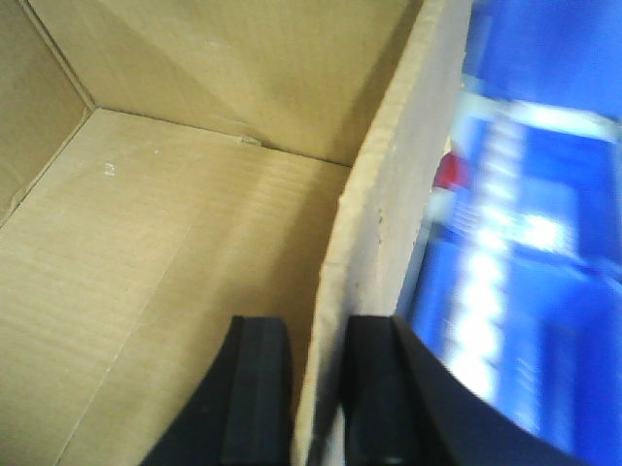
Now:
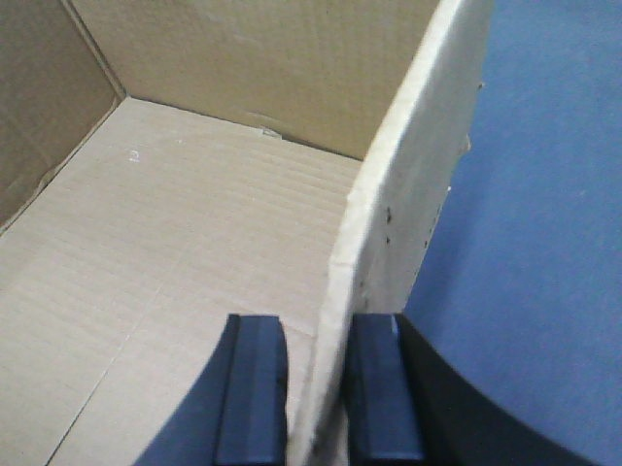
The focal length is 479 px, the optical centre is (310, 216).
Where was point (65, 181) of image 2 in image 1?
[34, 197]
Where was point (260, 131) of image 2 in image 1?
[239, 139]
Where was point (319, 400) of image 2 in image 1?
moved
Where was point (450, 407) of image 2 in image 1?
on the gripper
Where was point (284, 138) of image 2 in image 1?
[263, 145]
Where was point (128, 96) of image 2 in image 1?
[99, 107]
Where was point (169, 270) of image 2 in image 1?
[151, 288]
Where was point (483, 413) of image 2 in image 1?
on the gripper
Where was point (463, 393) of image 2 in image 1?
on the gripper
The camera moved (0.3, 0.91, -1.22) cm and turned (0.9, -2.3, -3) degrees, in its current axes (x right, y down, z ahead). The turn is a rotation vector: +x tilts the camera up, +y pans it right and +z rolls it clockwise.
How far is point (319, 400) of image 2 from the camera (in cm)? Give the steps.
In image 1: it moved, so can't triangulate
Estimated depth ≈ 8.6 cm
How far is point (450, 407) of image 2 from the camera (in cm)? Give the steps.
In image 1: it moves with the camera, so can't triangulate
Estimated depth ≈ 7.3 cm
